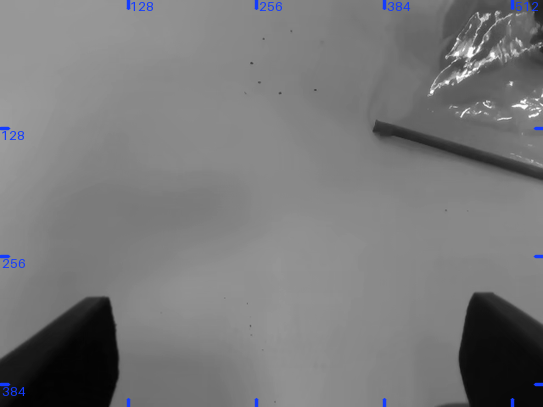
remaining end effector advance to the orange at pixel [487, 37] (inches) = 16
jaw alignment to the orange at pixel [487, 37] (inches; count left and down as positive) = (-8, -1)
